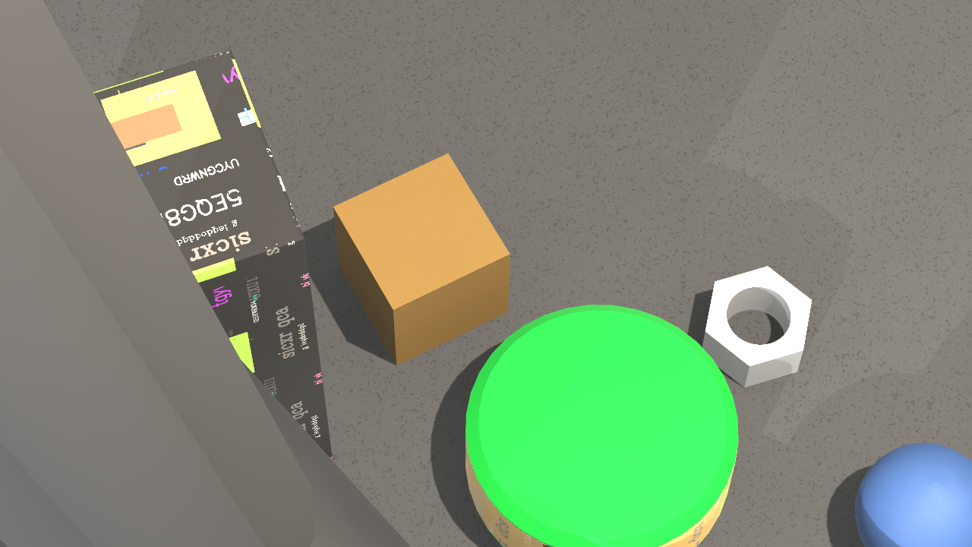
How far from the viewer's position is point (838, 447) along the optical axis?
80.2 cm

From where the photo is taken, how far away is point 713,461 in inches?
29.99

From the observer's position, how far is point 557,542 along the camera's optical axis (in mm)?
752

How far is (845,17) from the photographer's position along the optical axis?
87.7cm

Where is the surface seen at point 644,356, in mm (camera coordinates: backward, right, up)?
(-778, 50, -26)

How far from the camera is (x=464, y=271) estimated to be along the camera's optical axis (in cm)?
78.3

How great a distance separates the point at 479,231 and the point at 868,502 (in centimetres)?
14.9

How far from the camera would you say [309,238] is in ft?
2.741

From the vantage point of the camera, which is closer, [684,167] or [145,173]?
[145,173]

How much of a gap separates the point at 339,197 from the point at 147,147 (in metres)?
0.183

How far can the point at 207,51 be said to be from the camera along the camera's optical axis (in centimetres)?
86.9

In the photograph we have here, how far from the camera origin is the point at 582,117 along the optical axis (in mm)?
857

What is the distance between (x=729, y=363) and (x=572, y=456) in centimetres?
7.4

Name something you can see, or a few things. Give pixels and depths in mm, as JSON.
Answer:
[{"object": "can", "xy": [600, 433], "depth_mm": 766}]

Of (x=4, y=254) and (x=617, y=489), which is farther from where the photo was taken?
(x=617, y=489)

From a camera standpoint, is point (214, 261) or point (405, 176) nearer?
point (214, 261)

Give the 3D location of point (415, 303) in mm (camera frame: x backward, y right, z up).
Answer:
(-781, -22, -9)

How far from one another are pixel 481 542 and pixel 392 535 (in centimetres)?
15.7
